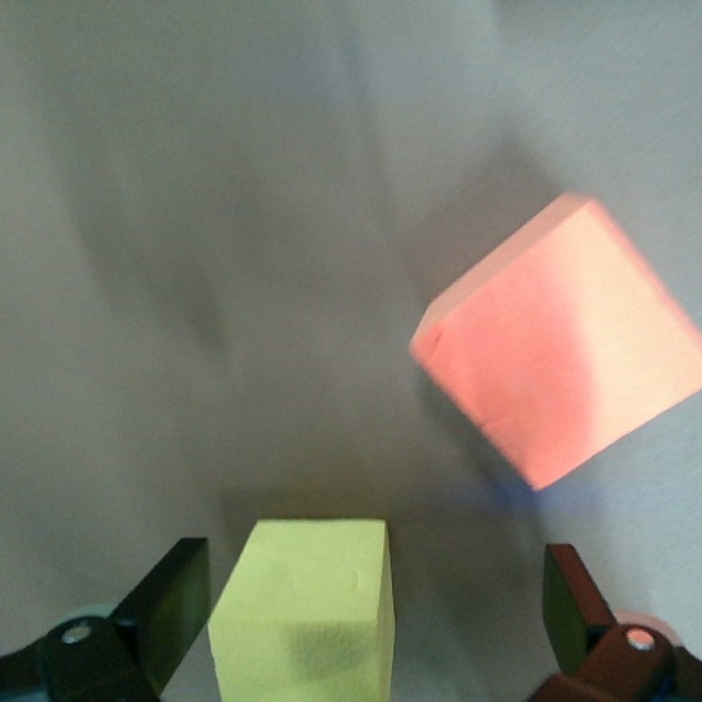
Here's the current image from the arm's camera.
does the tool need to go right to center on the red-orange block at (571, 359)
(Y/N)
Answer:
Y
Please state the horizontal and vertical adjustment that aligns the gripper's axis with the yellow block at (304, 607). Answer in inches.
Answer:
1.0 inches to the left, 0.9 inches down
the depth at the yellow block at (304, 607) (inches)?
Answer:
about 7.4 inches
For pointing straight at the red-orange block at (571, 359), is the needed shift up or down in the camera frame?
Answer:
up
